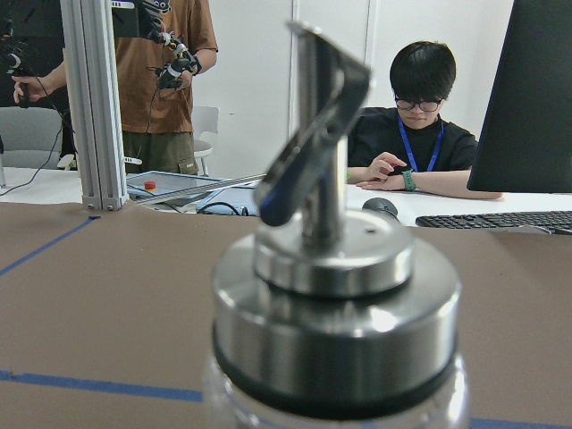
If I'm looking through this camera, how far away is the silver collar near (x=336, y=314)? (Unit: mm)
156 millimetres

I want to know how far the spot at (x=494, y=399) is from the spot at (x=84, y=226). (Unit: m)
0.557 metres

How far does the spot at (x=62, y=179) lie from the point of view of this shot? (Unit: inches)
51.7 inches

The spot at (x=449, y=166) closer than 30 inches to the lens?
no

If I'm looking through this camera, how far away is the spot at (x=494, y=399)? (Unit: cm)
29.8 centimetres

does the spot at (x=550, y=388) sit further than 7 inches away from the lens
yes

